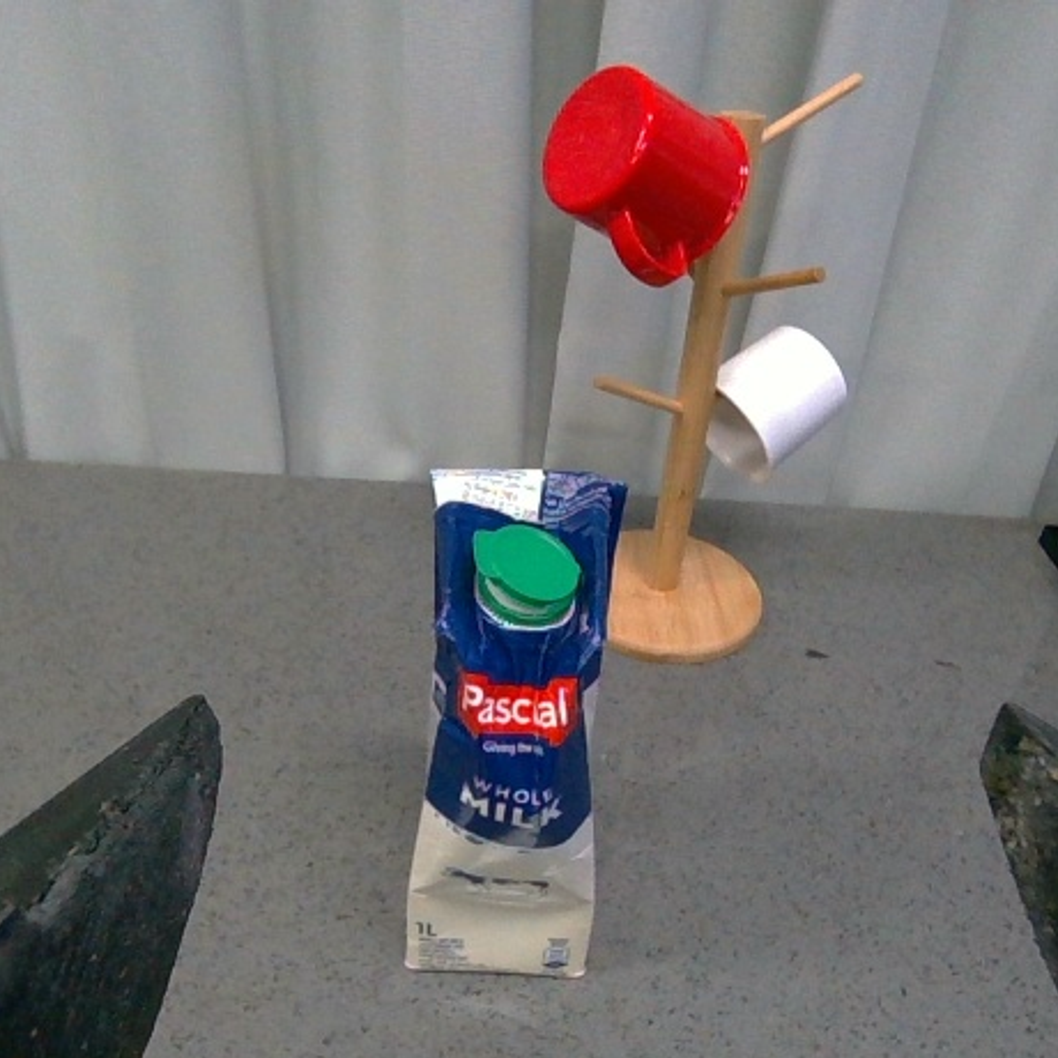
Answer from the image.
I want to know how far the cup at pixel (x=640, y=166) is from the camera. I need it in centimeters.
approximately 38.8 cm
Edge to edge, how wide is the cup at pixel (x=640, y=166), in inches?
approximately 3.6 in
